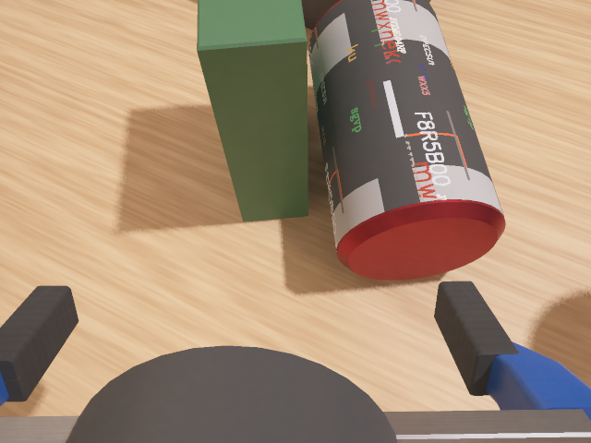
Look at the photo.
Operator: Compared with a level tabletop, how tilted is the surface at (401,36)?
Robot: 5°
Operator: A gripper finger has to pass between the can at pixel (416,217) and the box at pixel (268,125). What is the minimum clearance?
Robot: 8 mm
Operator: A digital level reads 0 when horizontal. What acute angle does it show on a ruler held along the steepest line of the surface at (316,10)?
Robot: 90°
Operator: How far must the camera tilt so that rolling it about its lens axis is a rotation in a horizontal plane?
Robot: 28°
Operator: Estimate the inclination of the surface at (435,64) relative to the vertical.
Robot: 63°
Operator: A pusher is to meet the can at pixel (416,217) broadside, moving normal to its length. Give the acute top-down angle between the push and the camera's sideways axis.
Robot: 2°
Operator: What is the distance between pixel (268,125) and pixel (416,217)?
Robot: 61 mm
